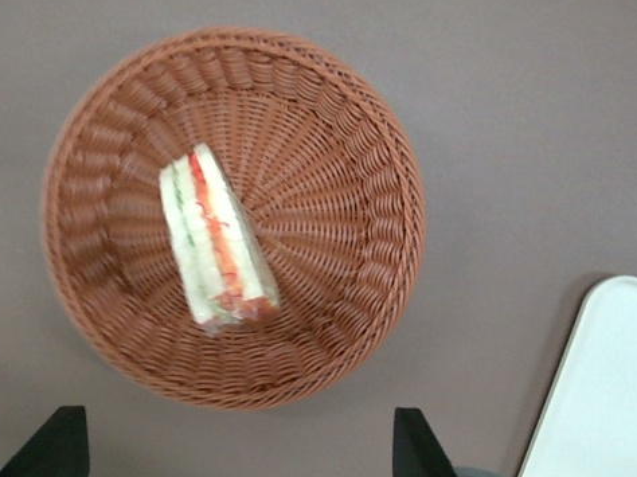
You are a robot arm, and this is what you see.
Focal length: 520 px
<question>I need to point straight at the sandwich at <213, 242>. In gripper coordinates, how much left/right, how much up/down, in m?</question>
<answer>Left: 0.034 m / up: 0.025 m</answer>
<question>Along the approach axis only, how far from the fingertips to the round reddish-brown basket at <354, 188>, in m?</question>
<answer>0.286 m</answer>
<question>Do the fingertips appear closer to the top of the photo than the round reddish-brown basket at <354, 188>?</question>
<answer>No</answer>
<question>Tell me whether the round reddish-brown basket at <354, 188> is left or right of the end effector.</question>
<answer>Right</answer>
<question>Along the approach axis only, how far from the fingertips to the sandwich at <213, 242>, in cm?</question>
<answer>19.5 cm</answer>
